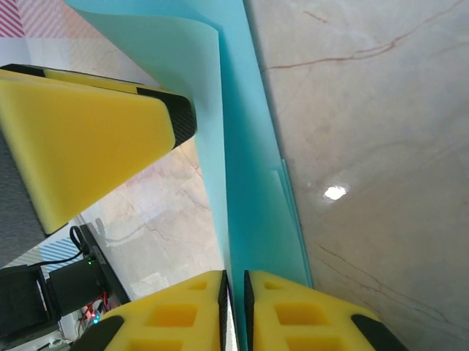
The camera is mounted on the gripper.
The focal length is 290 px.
What is the fingertip distance to the creased turquoise paper plane seen at (193, 44) (cm)? No need to be exact.
Answer:
8 cm.
